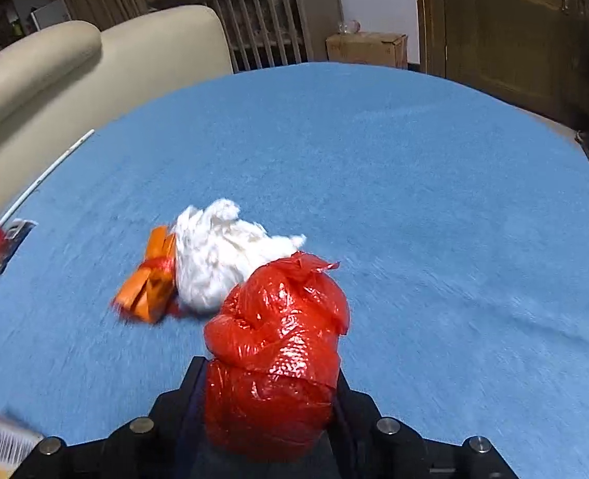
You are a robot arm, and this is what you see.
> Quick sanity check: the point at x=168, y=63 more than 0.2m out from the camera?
yes
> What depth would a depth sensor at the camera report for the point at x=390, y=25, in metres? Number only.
1.874
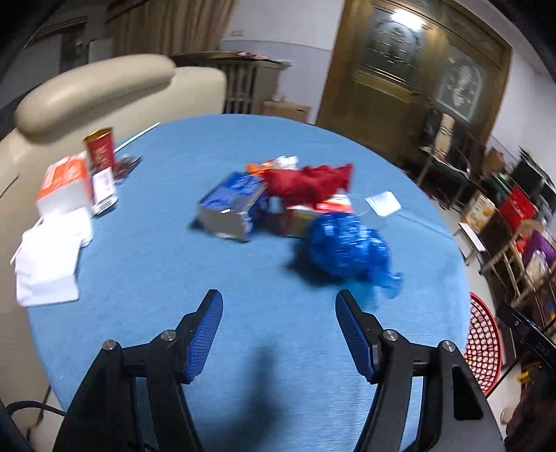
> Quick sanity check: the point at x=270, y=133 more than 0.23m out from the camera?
yes
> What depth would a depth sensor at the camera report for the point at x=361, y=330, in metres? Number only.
0.078
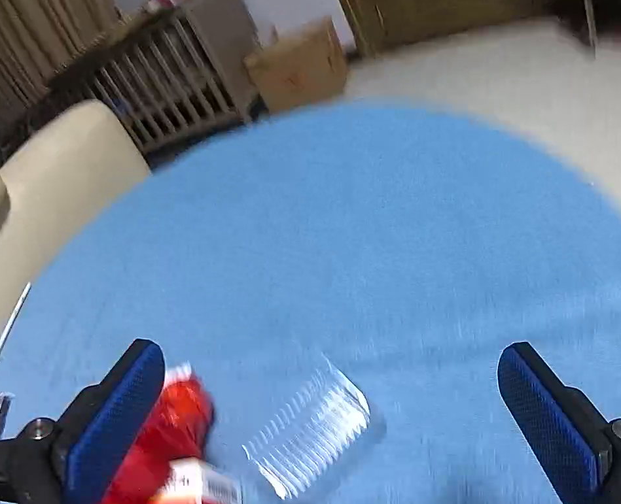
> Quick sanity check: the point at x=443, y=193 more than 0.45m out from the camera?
no
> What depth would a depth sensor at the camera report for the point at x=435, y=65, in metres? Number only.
1.966
